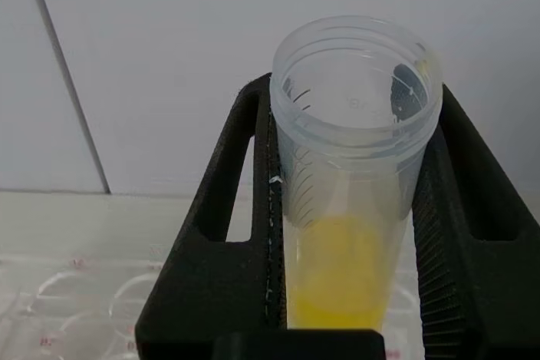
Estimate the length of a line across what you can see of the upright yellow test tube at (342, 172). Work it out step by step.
Physical size ~ 2.8 cm
Edges: (281, 171), (419, 174)
Apparent size = sqrt((419 - 281)**2 + (174 - 171)**2) = 138 px
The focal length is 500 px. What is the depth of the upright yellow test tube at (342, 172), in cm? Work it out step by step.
Distance = focal length * physical size / apparent size = 500 * 2.8 / 138 = 10.1 cm
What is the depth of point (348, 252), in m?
0.111
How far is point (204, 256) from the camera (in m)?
0.078
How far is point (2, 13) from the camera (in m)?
0.263
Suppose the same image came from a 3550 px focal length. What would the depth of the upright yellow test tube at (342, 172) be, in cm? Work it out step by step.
Distance = focal length * physical size / apparent size = 3550 * 2.8 / 138 = 72.0 cm
